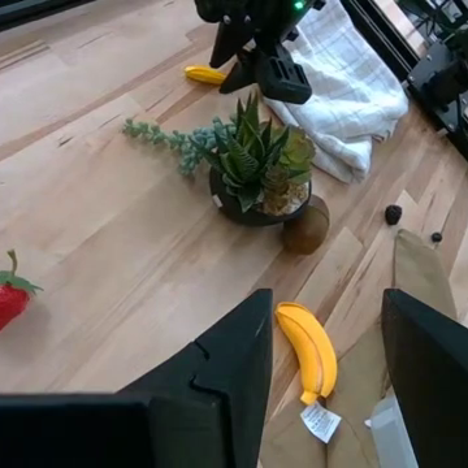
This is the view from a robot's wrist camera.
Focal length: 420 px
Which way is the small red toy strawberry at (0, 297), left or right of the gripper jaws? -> Left
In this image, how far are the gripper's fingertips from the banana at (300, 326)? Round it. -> ~12 inches
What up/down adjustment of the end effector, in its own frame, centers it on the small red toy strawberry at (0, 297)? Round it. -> 3 inches down
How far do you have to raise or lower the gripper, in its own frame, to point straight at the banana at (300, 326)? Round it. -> 6 inches down
